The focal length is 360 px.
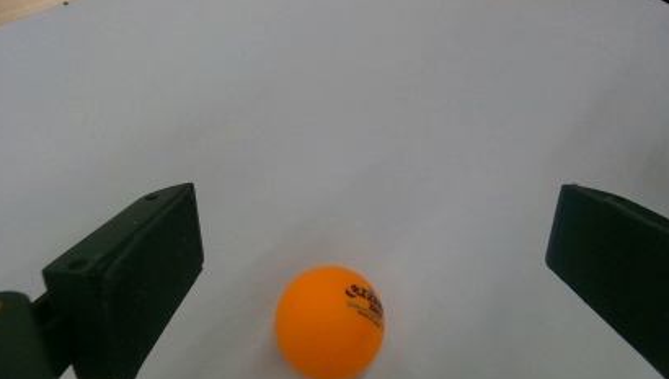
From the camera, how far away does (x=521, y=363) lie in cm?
15.5

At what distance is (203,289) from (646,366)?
20.6 cm

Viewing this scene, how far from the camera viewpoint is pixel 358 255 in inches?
6.63

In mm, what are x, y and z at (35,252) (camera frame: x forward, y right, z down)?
(150, -128, 27)

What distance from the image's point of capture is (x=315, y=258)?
165 mm

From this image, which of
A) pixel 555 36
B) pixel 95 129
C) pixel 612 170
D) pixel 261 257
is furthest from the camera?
pixel 555 36

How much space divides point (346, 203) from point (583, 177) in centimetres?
15.1

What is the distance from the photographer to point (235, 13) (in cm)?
23.9

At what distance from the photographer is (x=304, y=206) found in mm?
177

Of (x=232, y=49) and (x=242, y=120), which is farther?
(x=232, y=49)

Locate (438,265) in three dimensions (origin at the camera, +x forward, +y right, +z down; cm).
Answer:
(17.2, 5.0, 3.7)

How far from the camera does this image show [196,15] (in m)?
0.234

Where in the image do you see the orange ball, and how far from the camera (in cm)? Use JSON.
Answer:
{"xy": [330, 322], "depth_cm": 11.7}

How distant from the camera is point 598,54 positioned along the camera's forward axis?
0.275 metres

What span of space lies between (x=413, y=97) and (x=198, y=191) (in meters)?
0.141

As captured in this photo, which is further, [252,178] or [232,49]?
[232,49]

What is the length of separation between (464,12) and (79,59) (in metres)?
0.268

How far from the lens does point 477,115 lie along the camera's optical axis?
8.90 inches
